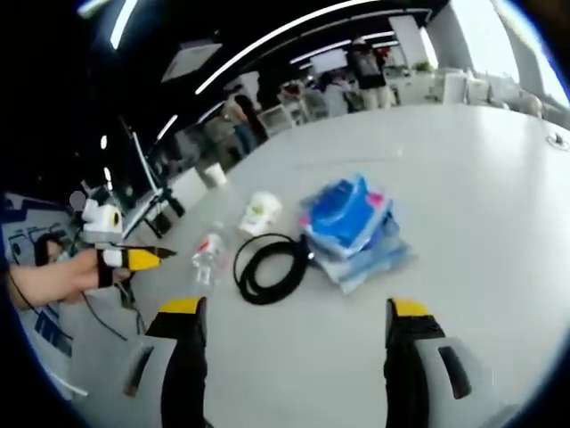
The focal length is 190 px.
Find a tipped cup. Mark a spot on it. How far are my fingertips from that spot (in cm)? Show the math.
Where the fingertips would meet: at (310, 295), depth ≈ 12.8 cm
Tipped cup: at (261, 212), depth ≈ 32.1 cm
Forward = object depth − fingertip depth = 32.1 − 12.8 = 19.3 cm
Right of the fingertips ≈ -6.8 cm
Down from the fingertips ≈ -6.5 cm
Distance = √(forward² + right² + down²) = √(19.3² + (-6.8)² + (-6.5)²) = 21.5 cm
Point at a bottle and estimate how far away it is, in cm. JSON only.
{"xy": [208, 254], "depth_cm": 29.3}
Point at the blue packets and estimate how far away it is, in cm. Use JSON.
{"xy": [352, 225], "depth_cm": 25.0}
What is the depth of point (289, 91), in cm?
293.9
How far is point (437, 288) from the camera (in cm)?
15.0
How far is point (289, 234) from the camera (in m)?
0.33
